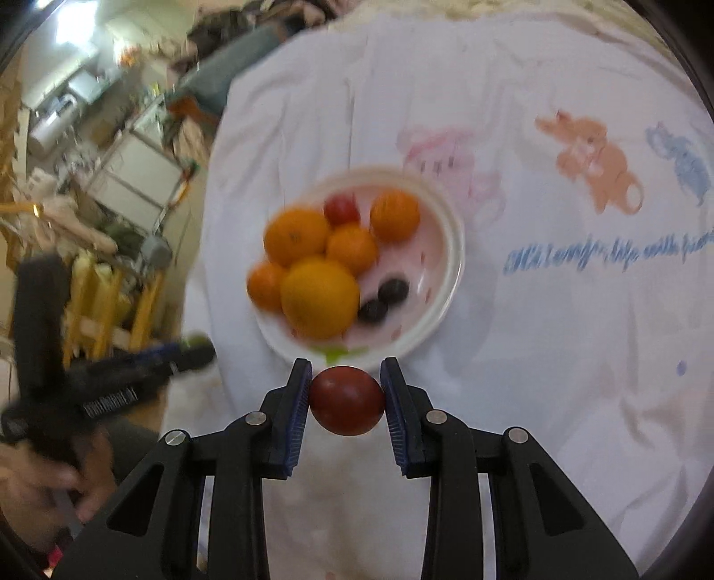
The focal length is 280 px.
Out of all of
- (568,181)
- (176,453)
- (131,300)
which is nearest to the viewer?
(176,453)

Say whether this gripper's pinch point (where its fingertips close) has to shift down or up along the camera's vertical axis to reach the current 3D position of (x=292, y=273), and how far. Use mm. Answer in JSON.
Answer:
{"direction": "up", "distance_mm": 54}

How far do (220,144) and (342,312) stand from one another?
383 millimetres

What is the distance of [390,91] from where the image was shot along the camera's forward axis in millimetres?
301

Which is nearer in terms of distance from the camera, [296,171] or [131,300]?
[296,171]

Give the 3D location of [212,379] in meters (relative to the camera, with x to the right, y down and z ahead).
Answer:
(-0.139, 0.086, 0.252)

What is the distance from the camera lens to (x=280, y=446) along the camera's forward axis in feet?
0.23

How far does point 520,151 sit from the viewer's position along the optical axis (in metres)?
0.19

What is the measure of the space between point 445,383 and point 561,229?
0.475 ft

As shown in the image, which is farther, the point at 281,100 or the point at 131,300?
the point at 131,300

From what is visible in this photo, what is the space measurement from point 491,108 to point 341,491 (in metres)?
0.40

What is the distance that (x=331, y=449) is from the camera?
18.7 centimetres

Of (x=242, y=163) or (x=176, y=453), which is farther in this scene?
(x=242, y=163)

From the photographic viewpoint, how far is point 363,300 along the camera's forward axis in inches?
9.03

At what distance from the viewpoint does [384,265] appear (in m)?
0.23

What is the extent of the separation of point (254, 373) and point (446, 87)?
1.355 feet

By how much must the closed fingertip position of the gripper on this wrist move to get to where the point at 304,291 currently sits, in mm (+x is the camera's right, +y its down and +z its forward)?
(-31, -40, 62)

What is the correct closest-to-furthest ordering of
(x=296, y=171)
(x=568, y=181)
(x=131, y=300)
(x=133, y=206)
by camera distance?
1. (x=568, y=181)
2. (x=296, y=171)
3. (x=131, y=300)
4. (x=133, y=206)

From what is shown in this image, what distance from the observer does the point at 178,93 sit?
1.005ft

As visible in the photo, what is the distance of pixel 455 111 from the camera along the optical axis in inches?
9.77

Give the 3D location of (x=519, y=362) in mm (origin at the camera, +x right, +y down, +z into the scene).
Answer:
(111, 42, 149)

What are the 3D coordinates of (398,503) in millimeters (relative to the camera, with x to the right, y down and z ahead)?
(36, 143, 148)

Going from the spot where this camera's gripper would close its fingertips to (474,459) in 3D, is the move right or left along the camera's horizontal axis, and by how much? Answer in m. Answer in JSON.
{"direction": "right", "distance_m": 0.031}

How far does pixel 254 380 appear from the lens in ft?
0.77

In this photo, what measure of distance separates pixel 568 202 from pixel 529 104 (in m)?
0.15

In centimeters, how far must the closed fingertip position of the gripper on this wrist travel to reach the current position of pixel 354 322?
9.6

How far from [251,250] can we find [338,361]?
6.86 inches
